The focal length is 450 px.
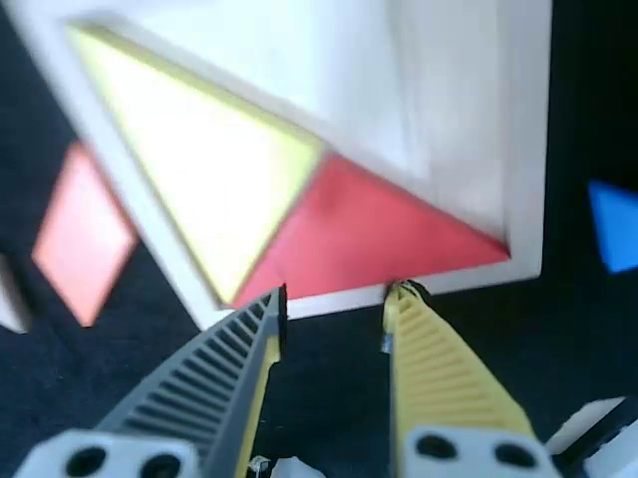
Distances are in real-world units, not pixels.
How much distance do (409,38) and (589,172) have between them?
67 millimetres

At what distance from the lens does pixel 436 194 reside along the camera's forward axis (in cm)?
13.4

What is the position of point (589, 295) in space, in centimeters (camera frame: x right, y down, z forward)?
(9.7, 2.1, 15.7)

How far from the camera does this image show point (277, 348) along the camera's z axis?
115mm

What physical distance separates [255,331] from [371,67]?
2.83 inches

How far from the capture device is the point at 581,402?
7.60 inches

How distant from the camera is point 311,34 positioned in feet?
0.362

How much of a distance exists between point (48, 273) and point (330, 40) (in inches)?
4.81

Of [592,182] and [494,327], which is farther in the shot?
[494,327]

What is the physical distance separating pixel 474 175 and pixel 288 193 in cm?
5.4

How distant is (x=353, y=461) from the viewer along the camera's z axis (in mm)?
227

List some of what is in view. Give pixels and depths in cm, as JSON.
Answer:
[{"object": "square wooden tray", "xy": [523, 149], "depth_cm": 12.4}, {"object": "red triangle", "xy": [369, 234], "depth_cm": 14.2}, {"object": "yellow triangle", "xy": [214, 190], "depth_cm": 13.5}]

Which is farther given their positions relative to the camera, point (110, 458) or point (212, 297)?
point (212, 297)

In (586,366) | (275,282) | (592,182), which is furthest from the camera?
(586,366)

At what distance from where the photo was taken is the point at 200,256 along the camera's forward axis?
150 mm

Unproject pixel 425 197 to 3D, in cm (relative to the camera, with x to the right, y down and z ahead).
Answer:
(3.5, -1.1, 13.5)

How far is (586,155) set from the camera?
0.128m

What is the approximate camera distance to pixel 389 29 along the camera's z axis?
0.109m
